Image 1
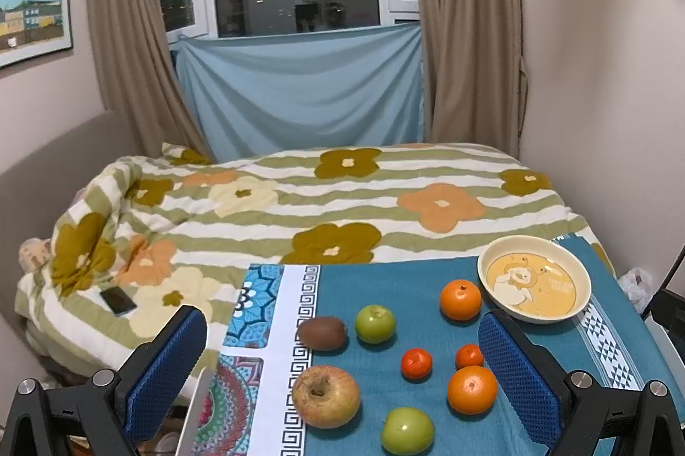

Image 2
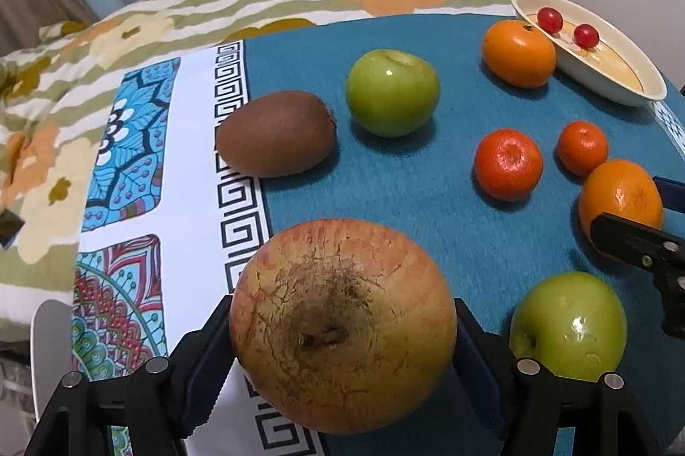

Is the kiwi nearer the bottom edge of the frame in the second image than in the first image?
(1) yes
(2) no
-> (2) no
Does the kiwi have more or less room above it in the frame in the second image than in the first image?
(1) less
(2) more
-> (1) less
